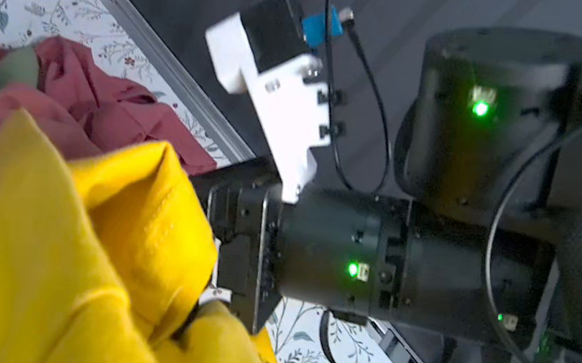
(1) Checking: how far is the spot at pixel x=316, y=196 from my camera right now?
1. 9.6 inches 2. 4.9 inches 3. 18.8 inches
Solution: 1.
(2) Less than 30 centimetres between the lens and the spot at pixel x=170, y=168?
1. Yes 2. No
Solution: 1.
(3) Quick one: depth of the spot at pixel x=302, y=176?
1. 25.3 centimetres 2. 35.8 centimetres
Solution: 1.
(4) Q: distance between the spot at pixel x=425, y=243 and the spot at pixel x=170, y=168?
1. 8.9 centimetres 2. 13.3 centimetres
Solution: 2.
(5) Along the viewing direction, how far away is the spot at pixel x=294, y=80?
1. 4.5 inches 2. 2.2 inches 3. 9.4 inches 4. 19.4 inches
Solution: 3.
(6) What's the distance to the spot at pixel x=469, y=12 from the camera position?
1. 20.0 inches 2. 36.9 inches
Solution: 1.
